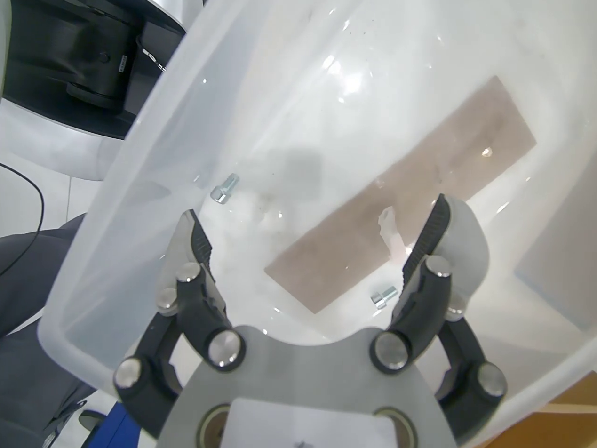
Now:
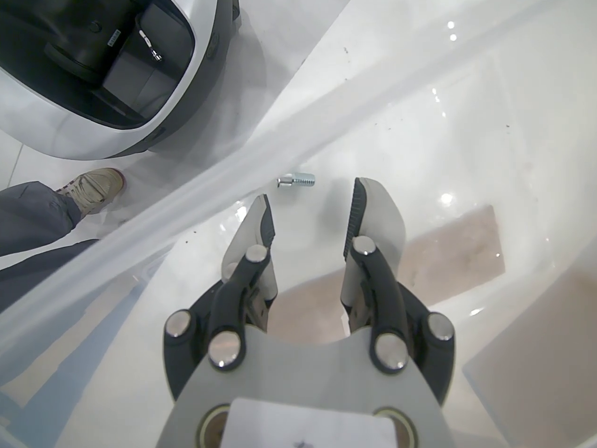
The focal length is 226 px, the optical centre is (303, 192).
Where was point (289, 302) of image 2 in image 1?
[317, 223]
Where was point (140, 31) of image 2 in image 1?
[143, 50]
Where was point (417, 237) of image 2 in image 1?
[429, 133]
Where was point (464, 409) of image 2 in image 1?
[529, 320]
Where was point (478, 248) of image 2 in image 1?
[497, 128]
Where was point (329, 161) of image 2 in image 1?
[321, 71]
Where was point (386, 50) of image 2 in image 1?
out of view
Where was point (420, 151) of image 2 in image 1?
[408, 38]
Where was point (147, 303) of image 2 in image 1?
hidden
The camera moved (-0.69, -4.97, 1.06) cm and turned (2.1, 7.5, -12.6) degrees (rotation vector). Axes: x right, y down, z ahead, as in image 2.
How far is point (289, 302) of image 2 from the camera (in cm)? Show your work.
Match in image 1: (317, 223)
Lens distortion: small
Corrected for the turn = (317, 223) rotated by (-2.1, -7.5, 12.6) degrees = (280, 231)
Disparity in y = 231 - 302 = -71 px
Pixels from centre = 231 - 192 = 39 px
Depth = (focal length · move down - pixels from centre · move ahead) / disparity = (226 · (-4.97) - 39 · 1.06) / (-71) = (-1123.22 - 41.34) / (-71) = -1164.56 / (-71) = 16.4 cm
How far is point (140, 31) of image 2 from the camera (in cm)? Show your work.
Match in image 1: (143, 50)
Lens distortion: too large to triangulate
Estimated depth ≈ 44.9 cm
